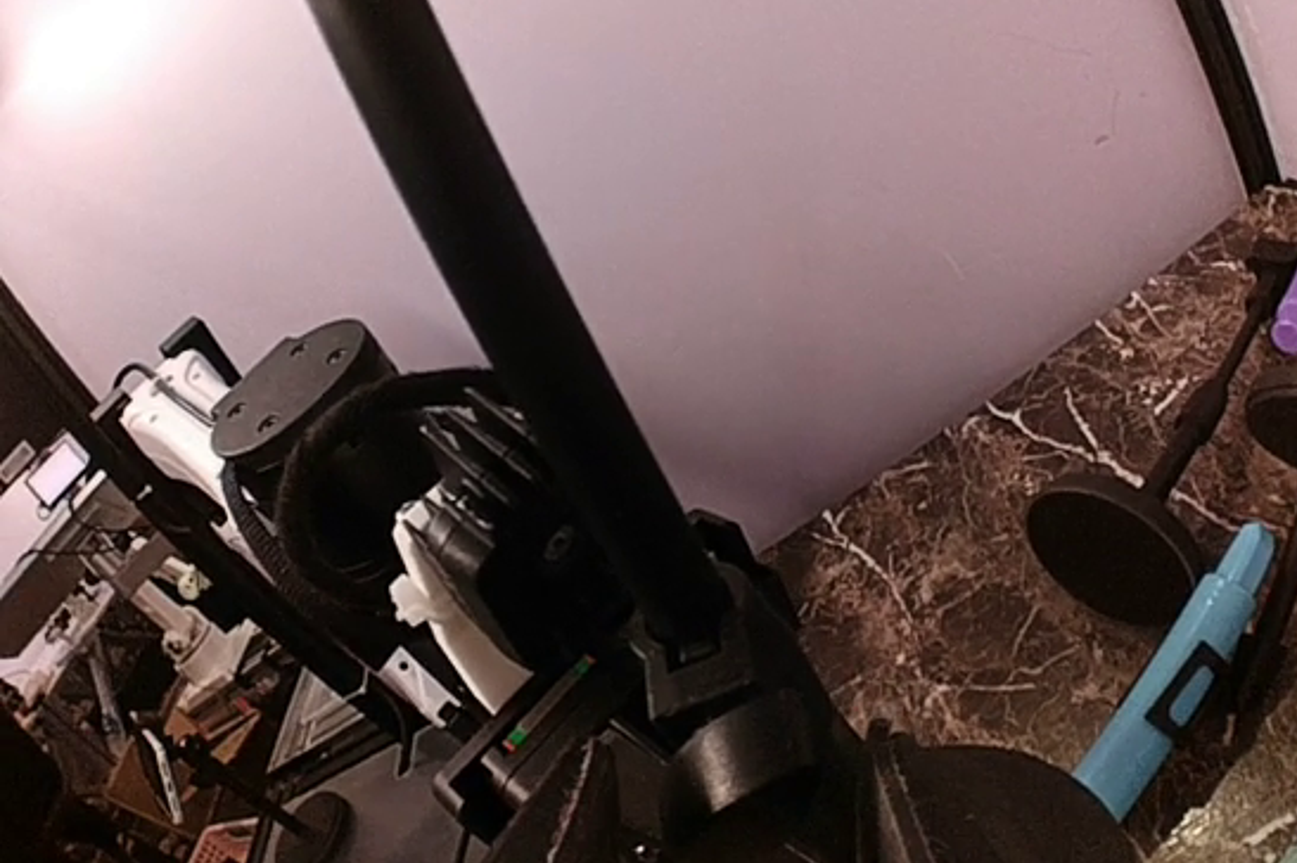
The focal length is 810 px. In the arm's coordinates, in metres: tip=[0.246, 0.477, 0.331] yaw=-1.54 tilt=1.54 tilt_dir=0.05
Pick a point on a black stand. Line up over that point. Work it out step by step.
Black stand: pixel (1108, 539)
Going straight down, the gripper lands at: (740, 769)
Gap right in the picture ≈ 0.072 m
Gap up in the picture ≈ 0.234 m
Picture right, in the arm's axes = (cos(yaw), sin(yaw)) = (cos(-1.54), sin(-1.54)) = (0.031, -1.000)
Picture up, in the arm's axes = (-sin(yaw), cos(yaw)) = (1.000, 0.031)
Move = gap right · picture right + gap up · picture up = 0.072 · (0.031, -1.000) + 0.234 · (1.000, 0.031) = (0.236, -0.065) m
Goal = tip + move = (0.246, 0.477) + (0.236, -0.065) = (0.482, 0.412) m
Distance to move = √(0.236² + (-0.065)²) = 0.245 m
Lined up to begin with (within 0.02 m)? 0.245 ≥ 0.02, so no
